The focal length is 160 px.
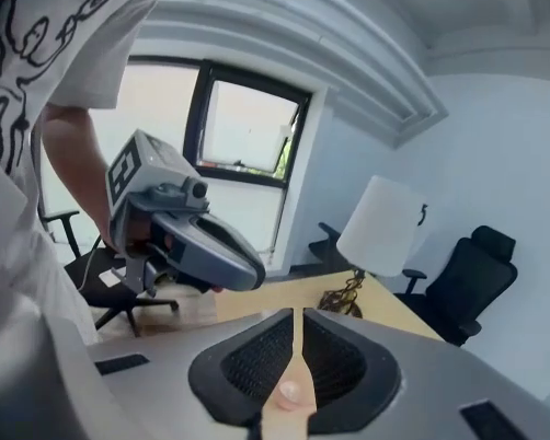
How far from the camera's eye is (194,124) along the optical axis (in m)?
1.176

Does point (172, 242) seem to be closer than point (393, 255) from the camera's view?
Yes

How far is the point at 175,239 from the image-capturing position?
0.122 m

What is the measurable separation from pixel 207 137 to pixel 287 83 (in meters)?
0.855

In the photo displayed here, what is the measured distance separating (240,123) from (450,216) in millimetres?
1985

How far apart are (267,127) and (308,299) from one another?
1551 millimetres

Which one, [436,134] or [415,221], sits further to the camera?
[436,134]

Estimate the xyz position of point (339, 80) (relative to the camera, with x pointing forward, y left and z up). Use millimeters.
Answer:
(1087, -490, 1166)

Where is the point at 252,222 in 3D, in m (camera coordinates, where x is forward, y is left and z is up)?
(1.644, 0.223, -0.026)

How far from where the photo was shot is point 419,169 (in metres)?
1.199

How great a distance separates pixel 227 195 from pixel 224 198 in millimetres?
42

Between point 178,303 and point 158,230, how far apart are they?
1.362 metres

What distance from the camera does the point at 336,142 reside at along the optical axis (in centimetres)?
130.1

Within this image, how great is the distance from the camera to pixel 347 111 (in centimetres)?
121.6

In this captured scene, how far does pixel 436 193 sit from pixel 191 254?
1721 mm

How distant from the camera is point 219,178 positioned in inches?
55.54

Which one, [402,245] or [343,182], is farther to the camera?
[343,182]

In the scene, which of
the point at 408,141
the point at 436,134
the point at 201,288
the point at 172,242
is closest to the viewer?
the point at 172,242

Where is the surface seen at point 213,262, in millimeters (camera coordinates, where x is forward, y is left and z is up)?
(121, 47, -31)

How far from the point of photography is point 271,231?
1730 millimetres

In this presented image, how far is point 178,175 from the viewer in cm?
16.0

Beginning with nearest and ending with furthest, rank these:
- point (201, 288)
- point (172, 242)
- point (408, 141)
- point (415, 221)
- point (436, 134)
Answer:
1. point (172, 242)
2. point (201, 288)
3. point (415, 221)
4. point (436, 134)
5. point (408, 141)

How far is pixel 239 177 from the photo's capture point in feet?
4.719
